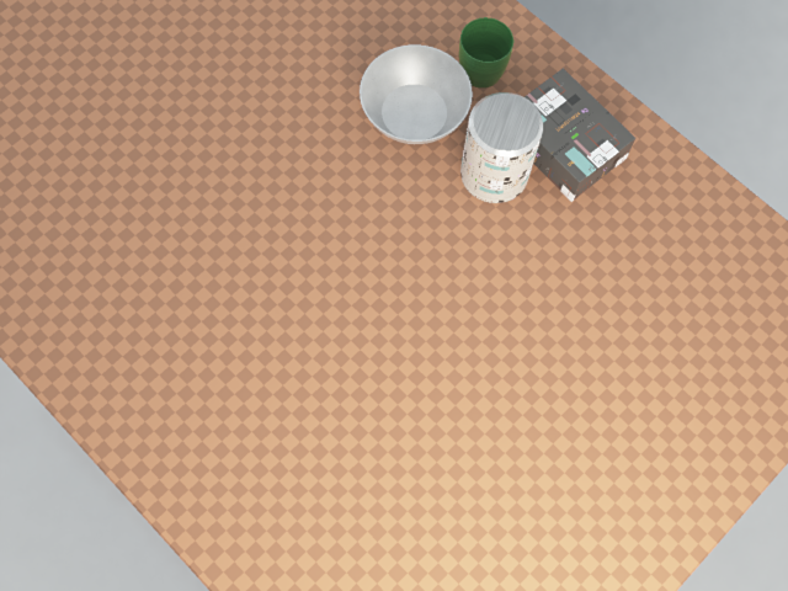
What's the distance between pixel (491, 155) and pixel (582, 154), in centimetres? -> approximately 12.3 cm
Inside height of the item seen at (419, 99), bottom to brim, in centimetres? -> approximately 4.0 cm
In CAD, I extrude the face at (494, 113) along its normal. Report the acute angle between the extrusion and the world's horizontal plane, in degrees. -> approximately 90°
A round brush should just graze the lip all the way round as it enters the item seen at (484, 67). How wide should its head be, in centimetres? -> approximately 5.6 cm
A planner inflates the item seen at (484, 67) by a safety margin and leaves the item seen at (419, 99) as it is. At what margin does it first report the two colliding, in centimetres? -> approximately 0.7 cm
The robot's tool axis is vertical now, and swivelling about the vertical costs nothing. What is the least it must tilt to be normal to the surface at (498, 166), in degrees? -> approximately 90°
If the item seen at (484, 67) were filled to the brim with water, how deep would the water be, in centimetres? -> approximately 5.7 cm
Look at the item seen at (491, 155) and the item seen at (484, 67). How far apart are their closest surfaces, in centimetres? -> approximately 6.7 cm
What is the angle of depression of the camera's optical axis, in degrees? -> approximately 69°
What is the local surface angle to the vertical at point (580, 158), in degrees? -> approximately 90°
